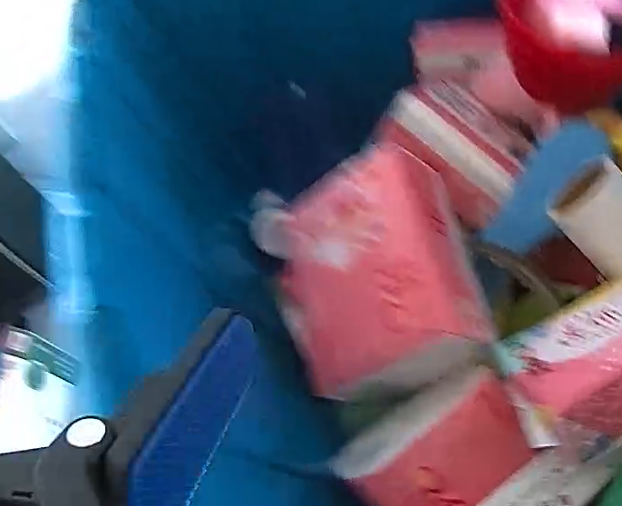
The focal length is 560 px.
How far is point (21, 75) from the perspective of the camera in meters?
0.588

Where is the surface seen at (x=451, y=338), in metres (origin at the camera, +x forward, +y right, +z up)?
(0.234, 0.059, -0.038)

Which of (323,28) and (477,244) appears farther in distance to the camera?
(323,28)

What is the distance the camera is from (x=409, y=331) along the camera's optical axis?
0.244 meters

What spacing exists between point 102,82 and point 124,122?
26 mm

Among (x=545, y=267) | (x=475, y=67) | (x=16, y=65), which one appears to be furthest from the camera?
(x=16, y=65)

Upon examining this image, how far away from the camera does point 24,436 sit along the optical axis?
1.619 ft

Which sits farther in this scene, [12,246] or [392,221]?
[12,246]

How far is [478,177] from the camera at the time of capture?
357mm

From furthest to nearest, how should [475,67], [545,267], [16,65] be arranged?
1. [16,65]
2. [475,67]
3. [545,267]

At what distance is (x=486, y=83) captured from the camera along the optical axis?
39.9cm

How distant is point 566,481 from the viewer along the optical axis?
0.679 feet

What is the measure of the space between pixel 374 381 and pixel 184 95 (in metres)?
0.259

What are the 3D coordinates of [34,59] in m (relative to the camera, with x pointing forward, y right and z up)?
(0.581, -0.344, 0.205)

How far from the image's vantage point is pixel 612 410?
0.649 feet

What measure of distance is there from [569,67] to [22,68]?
59.4 cm

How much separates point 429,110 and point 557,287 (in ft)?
0.516

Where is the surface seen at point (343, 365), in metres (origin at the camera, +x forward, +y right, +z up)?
(0.265, 0.014, -0.054)

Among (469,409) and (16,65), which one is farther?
(16,65)

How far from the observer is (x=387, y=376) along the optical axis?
25.4 cm

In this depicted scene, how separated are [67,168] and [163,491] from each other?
0.175 m

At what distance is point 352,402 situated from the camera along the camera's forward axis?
0.896 feet

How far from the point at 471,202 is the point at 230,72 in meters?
0.223
